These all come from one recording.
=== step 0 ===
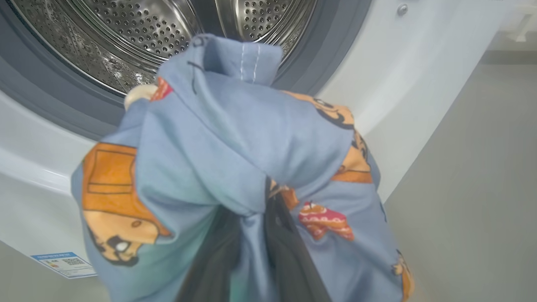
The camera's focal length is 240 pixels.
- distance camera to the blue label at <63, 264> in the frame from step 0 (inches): 14.0
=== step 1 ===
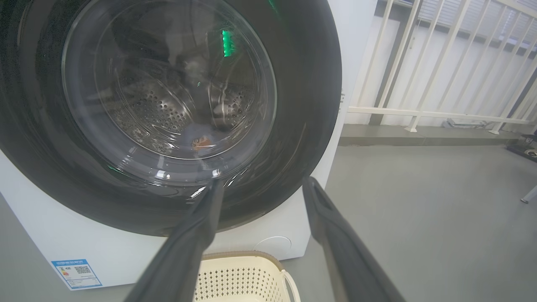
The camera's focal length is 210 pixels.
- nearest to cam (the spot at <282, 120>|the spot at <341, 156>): spot at <282, 120>
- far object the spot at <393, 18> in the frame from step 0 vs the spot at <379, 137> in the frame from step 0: spot at <379, 137> in the frame from step 0
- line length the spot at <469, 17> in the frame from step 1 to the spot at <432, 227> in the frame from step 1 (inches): 39.2
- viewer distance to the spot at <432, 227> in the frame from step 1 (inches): 28.4
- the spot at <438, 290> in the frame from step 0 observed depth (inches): 16.7
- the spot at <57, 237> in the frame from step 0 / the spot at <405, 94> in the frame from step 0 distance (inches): 17.9
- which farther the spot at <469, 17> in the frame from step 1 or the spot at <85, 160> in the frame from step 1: spot at <469, 17> in the frame from step 1
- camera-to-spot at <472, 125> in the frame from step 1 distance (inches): 47.4
